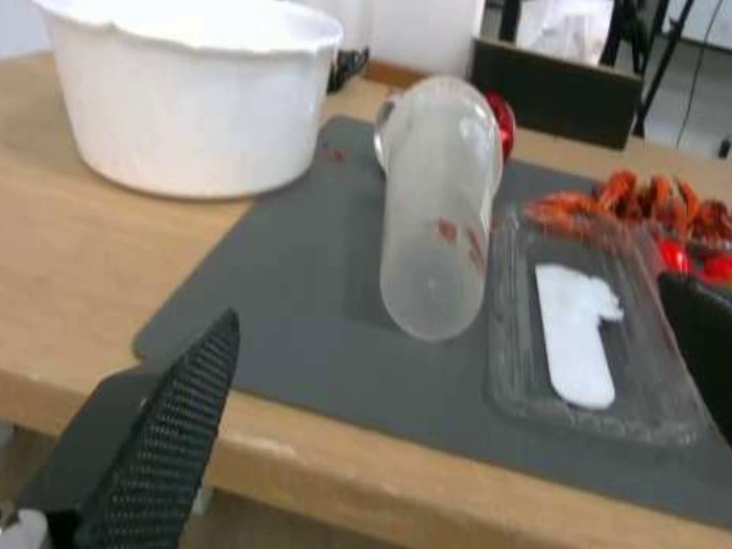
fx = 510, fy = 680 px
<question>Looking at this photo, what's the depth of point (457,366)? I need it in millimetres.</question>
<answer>276 mm.</answer>
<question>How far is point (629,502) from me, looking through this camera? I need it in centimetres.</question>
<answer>21.8 cm.</answer>
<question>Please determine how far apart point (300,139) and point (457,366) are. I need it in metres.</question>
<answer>0.208 m.</answer>
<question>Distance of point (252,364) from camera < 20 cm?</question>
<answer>No.</answer>
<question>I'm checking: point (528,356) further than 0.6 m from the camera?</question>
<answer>No.</answer>
